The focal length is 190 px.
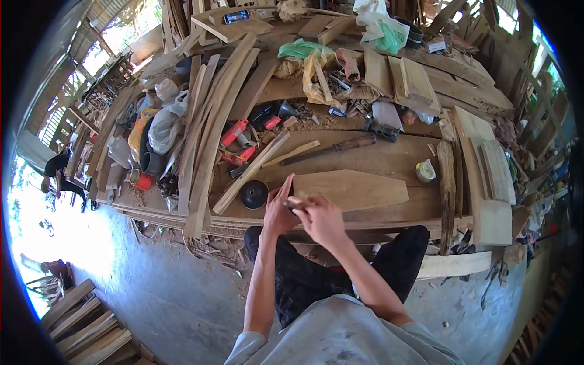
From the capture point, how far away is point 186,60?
0.804m

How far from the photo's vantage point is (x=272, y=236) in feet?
1.514

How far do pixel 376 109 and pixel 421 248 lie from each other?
51.3cm

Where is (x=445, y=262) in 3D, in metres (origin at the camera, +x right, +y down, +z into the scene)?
(1.005, 0.523, 0.890)

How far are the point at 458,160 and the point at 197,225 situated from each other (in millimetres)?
946

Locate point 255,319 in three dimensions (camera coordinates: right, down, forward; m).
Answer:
(-0.098, 0.313, 0.350)

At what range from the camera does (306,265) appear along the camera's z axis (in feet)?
1.800

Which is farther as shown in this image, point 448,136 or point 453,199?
point 448,136

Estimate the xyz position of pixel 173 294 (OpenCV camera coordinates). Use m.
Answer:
(-0.984, 0.865, 1.052)

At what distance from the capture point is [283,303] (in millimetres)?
491

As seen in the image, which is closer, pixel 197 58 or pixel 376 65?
pixel 376 65

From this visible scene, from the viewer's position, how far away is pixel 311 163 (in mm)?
572

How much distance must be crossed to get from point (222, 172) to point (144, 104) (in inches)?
26.26

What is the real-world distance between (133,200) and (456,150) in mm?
1389

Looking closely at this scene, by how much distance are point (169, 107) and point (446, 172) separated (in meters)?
1.024

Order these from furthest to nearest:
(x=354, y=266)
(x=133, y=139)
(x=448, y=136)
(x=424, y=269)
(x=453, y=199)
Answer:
(x=424, y=269)
(x=448, y=136)
(x=133, y=139)
(x=453, y=199)
(x=354, y=266)

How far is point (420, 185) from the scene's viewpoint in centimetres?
50.8

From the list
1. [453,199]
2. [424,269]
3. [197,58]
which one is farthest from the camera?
[424,269]

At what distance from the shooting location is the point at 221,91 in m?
0.601

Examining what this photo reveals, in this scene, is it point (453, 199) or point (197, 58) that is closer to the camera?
point (453, 199)

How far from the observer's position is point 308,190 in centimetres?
50.7

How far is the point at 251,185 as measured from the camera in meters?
0.552

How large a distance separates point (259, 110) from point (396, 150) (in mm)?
497
